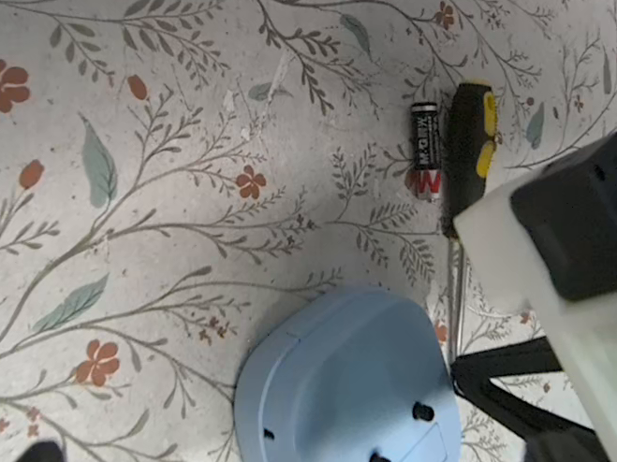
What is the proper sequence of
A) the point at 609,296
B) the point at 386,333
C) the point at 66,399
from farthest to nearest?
1. the point at 386,333
2. the point at 66,399
3. the point at 609,296

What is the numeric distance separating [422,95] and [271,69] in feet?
0.329

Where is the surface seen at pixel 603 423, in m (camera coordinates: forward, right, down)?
(0.165, 0.071, 0.042)

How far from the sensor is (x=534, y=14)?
39.9 centimetres

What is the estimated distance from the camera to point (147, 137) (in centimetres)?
23.2

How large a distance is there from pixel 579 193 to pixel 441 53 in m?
0.205

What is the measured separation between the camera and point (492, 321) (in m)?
0.374

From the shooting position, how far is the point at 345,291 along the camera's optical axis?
0.279m

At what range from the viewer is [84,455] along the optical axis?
0.225m

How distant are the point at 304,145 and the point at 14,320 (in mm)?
134

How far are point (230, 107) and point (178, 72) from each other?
2.7 cm

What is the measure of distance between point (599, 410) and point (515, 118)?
25.3 centimetres

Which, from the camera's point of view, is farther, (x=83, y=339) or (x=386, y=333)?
(x=386, y=333)

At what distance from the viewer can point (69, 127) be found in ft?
0.699

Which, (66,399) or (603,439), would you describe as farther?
(66,399)

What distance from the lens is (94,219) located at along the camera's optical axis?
0.725 ft

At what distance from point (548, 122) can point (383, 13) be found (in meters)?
0.158

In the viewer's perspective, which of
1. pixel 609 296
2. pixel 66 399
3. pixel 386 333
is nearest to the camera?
pixel 609 296

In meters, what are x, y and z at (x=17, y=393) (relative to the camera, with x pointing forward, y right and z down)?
(0.210, -0.093, 0.046)

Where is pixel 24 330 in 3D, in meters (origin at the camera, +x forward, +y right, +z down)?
(0.209, -0.092, 0.028)

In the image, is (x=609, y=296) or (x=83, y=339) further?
(x=83, y=339)

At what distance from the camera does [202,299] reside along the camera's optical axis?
25.1cm

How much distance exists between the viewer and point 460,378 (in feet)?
0.924
